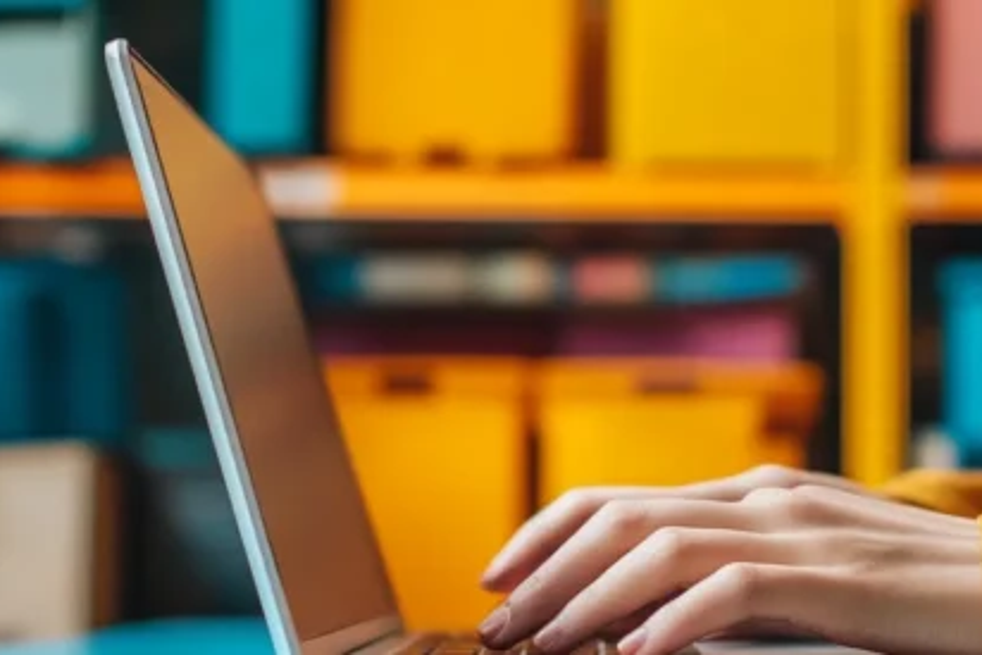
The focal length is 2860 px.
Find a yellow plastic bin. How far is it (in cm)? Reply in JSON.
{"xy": [670, 420], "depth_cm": 319.3}
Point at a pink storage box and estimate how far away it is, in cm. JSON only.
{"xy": [687, 334], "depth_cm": 339.7}
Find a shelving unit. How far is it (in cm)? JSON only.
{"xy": [544, 201], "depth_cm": 324.6}
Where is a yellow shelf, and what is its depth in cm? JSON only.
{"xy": [296, 189], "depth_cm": 324.0}
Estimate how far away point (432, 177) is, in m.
3.243
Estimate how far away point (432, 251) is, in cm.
354.0
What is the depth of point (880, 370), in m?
3.232
